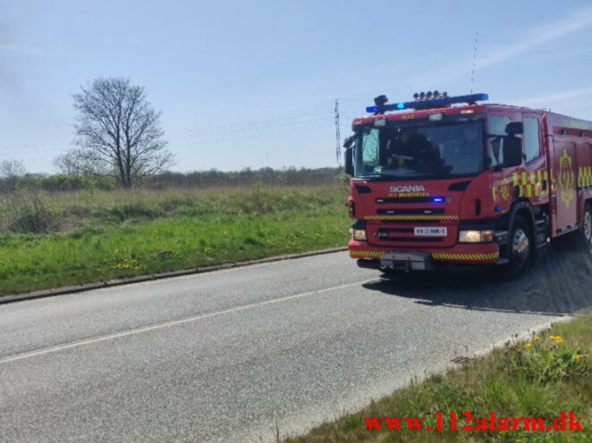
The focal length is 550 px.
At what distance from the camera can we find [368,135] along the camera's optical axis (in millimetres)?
9172

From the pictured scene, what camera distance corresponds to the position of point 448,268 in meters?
8.41

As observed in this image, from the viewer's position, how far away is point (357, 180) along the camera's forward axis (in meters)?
9.13

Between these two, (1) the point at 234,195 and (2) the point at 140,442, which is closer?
(2) the point at 140,442

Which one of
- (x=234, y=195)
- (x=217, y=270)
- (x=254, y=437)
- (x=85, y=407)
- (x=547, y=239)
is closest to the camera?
(x=254, y=437)

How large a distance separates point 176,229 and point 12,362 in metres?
11.6

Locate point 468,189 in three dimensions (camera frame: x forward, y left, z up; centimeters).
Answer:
(809, -254, 47)

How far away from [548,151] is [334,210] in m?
16.3

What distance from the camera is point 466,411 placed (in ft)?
12.2

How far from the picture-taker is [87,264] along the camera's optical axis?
12.1 metres

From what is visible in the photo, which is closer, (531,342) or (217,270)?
(531,342)

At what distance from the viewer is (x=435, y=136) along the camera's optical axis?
8.49m

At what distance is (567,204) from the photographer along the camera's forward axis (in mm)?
11031

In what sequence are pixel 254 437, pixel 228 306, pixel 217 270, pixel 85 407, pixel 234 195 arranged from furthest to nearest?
pixel 234 195 → pixel 217 270 → pixel 228 306 → pixel 85 407 → pixel 254 437

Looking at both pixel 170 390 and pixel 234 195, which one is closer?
pixel 170 390

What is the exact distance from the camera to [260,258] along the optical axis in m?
13.5

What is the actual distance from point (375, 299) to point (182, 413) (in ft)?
14.6

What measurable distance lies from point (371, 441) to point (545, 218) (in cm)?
784

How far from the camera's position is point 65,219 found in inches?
741

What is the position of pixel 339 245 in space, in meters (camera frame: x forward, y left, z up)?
(15.48, -1.22, -0.67)

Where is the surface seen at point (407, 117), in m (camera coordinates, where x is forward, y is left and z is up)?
(8.82, -1.79, 1.67)

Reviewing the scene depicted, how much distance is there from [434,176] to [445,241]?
1009mm

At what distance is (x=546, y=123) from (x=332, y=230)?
28.5ft
